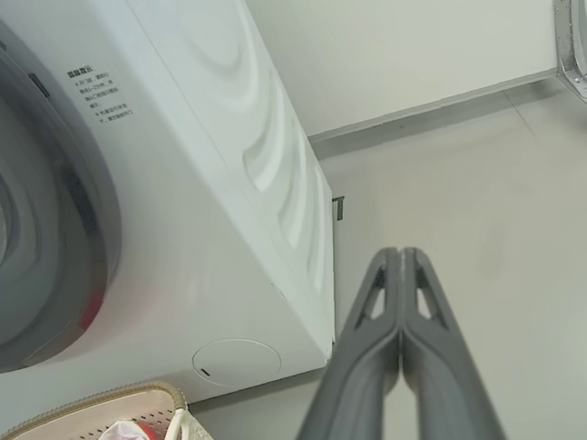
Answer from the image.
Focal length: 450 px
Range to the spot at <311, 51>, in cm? 95.7 centimetres
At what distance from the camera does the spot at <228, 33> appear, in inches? 25.4 inches
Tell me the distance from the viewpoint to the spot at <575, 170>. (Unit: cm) 74.6 centimetres
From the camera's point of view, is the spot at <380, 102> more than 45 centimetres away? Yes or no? yes
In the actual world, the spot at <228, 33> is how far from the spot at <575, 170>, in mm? 628 millimetres
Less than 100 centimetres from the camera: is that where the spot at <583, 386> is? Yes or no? yes
